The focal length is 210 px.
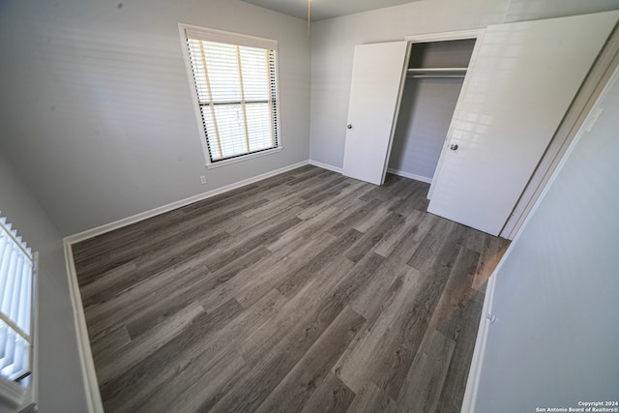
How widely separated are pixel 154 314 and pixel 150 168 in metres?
1.75

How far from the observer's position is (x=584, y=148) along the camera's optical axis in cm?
125

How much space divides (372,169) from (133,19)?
3438 millimetres

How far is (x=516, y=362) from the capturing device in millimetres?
935

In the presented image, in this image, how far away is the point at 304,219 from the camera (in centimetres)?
270

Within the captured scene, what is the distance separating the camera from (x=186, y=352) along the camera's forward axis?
1331 millimetres

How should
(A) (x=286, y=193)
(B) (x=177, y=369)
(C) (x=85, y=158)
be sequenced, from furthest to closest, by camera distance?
(A) (x=286, y=193) → (C) (x=85, y=158) → (B) (x=177, y=369)

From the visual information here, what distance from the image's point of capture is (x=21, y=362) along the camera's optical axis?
658 millimetres

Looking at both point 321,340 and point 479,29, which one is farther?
point 479,29

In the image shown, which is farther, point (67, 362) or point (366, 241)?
point (366, 241)

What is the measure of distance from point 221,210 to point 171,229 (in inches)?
24.4

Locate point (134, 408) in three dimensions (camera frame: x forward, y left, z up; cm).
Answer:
(109, 92, -106)

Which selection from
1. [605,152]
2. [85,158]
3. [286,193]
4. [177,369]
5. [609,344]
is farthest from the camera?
[286,193]

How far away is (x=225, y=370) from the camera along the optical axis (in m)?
1.25

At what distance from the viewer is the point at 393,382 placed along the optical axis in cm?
122

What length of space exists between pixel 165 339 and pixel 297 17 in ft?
14.4

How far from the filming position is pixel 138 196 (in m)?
2.50

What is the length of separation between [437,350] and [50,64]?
3726 mm

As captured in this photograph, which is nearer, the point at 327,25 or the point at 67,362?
the point at 67,362

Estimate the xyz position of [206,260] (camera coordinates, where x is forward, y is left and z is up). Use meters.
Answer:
(2.03, 1.01, -0.53)

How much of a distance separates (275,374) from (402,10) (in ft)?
13.3

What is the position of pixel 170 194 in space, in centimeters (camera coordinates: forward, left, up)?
(277, 185, 16)

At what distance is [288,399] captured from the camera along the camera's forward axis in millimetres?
1133
